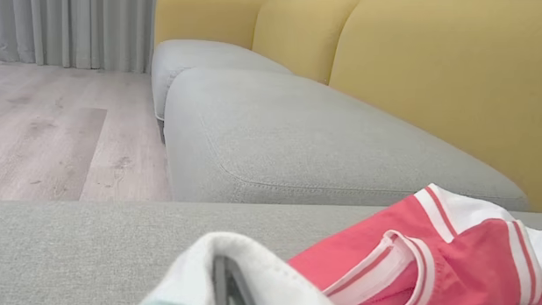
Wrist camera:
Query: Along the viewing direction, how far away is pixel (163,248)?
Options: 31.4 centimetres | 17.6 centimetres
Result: 31.4 centimetres
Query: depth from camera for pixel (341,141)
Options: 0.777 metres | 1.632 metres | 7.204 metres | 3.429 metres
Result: 0.777 metres
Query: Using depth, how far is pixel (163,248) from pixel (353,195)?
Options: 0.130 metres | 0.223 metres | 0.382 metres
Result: 0.382 metres
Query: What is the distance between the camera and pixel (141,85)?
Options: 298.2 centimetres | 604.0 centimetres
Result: 298.2 centimetres
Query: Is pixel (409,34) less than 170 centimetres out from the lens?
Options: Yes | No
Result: Yes
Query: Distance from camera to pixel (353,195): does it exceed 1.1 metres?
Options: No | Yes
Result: No
